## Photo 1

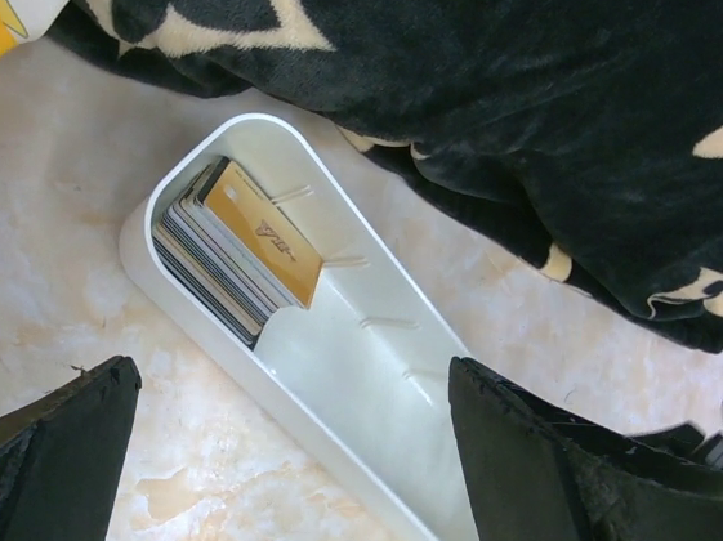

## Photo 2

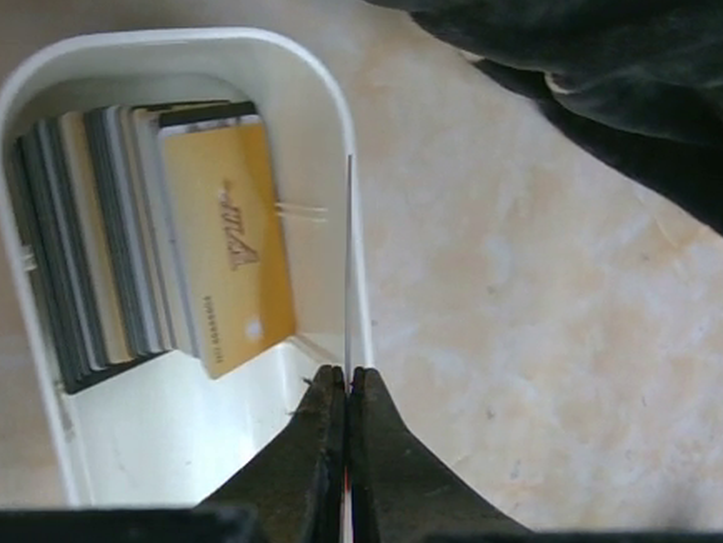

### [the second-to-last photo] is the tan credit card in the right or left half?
left

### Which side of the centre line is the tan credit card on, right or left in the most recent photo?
left

